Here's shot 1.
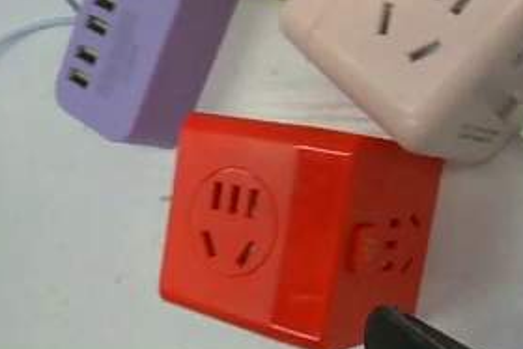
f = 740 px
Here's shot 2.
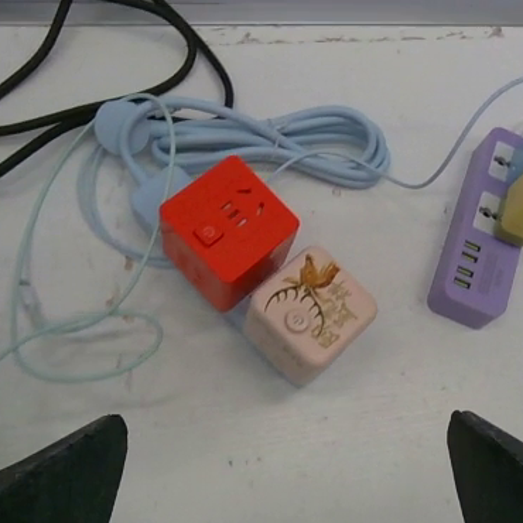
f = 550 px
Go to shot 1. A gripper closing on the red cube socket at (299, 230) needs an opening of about 0.057 m.
